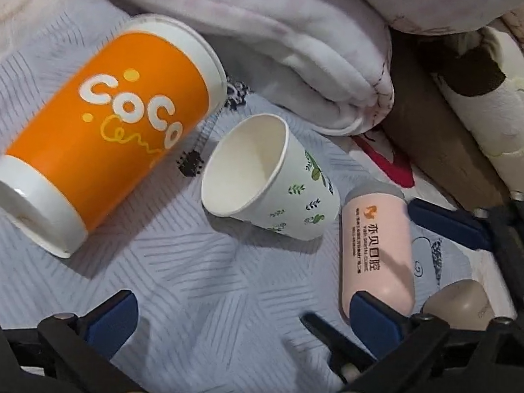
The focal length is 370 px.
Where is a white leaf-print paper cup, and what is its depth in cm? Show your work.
Location: (253, 153)
Endpoints: (211, 155), (338, 192)
Size in the image = √((338 - 211)² + (192 - 155)²) = 132 px
Real size ≈ 9.3 cm
Distance = focal length × real size / size in the image = 370 × 9.3 / 132 = 26.1 cm
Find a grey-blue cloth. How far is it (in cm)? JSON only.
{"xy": [223, 291], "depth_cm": 23.1}
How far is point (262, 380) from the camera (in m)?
0.219
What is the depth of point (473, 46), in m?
0.374
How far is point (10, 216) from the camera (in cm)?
17.1
